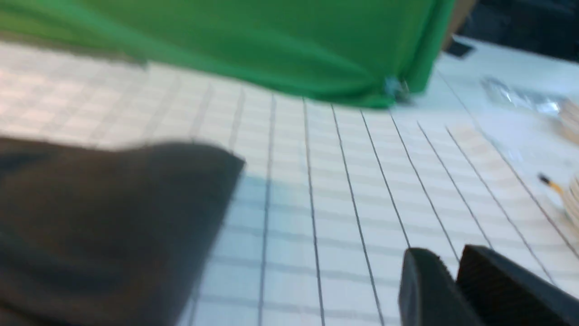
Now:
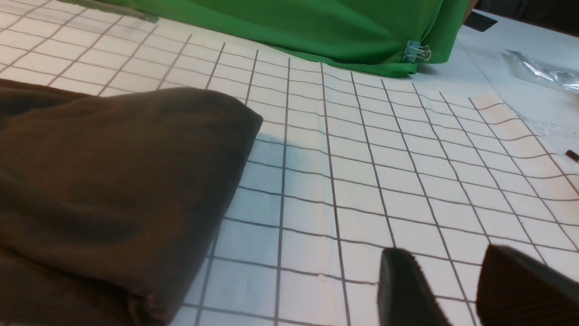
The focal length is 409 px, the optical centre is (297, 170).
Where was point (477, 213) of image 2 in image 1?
[449, 237]
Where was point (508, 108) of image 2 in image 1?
[481, 134]
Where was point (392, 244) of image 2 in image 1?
[369, 273]
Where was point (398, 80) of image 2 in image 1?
[377, 112]
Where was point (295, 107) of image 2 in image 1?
[278, 143]
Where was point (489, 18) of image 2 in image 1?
[469, 45]
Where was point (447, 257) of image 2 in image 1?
hidden
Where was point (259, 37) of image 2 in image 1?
[244, 76]
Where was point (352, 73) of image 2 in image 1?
[333, 108]
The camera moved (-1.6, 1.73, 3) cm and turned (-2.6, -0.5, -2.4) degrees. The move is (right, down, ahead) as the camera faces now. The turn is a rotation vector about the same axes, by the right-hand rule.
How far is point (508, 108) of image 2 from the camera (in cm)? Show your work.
In image 1: (481, 134)
Lens distortion: small
Without the rotation = (481, 134) rotated by (2.6, 0.5, 2.4) degrees = (488, 123)
Disparity in x = 488 - 508 = -20 px
Pixels from centre = 488 - 297 = 191 px
Depth = (focal length × move right - pixels from centre × move ahead) / disparity = (409 × (-1.6) - 191 × 3) / (-20) = (-654.4 - 573) / (-20) = -1227.4 / (-20) = 61.4 cm
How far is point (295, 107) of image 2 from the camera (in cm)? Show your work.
In image 1: (278, 143)
Lens distortion: small
Without the rotation = (278, 143) rotated by (2.6, 0.5, 2.4) degrees = (283, 124)
Disparity in y = 124 - 107 = 17 px
Pixels from centre = 124 - 170 = -46 px
Depth = (focal length × move down - pixels from centre × move ahead) / disparity = (409 × 1.73 - (-46) × 3) / 17 = (707.57 - (-138)) / 17 = 845.57 / 17 = 49.7 cm
